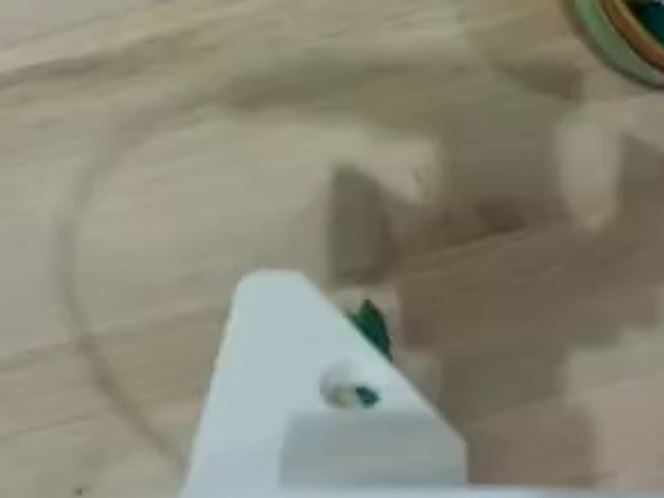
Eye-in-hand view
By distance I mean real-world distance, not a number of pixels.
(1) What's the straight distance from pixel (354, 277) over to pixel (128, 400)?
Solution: 127 mm
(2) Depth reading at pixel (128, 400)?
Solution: Pixel (128, 400) sits about 439 mm away.
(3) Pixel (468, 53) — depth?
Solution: 432 mm, roughly.
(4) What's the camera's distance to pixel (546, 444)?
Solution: Somewhere near 424 mm.
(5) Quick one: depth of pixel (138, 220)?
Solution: 441 mm or so.
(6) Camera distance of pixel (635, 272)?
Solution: I'd say 423 mm.
